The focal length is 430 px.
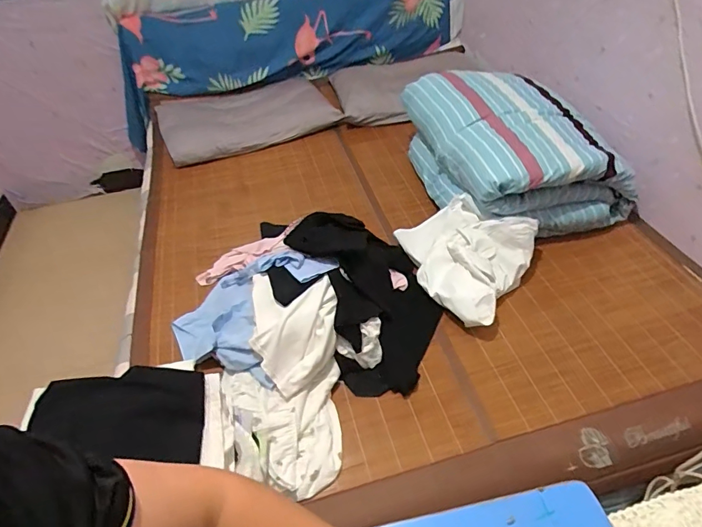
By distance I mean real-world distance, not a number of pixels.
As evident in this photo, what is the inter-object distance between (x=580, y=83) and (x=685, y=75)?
390 millimetres

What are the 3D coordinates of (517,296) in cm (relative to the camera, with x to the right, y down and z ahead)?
(45.5, 9.0, 118.5)

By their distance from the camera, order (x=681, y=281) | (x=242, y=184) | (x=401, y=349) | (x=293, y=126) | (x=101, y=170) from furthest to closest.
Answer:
(x=101, y=170) > (x=293, y=126) > (x=242, y=184) > (x=681, y=281) > (x=401, y=349)

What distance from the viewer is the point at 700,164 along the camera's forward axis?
1.172 metres

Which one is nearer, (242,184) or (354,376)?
(354,376)

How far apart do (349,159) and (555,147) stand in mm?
799

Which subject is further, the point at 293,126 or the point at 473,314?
the point at 293,126

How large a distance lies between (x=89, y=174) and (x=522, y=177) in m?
2.342

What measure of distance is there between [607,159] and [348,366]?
864 mm

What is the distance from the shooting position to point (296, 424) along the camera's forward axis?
36.17 inches

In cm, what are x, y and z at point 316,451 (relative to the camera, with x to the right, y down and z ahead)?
(-7.2, 39.0, 90.1)

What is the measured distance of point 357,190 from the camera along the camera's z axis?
1610mm

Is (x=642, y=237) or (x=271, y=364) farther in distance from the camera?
(x=642, y=237)

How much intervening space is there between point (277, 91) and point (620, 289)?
1593 mm

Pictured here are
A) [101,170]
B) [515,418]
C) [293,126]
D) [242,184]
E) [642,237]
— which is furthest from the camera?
[101,170]

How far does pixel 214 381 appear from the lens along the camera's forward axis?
750 millimetres

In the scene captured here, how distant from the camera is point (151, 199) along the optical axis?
151.5cm

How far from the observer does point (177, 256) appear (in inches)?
54.31

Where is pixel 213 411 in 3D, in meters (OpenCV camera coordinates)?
(-0.227, 0.244, 0.719)

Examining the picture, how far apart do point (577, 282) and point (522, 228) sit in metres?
0.226

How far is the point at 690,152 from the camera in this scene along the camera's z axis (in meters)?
1.191

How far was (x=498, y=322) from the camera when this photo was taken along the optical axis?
1.123 metres

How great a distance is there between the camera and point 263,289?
100.8 cm
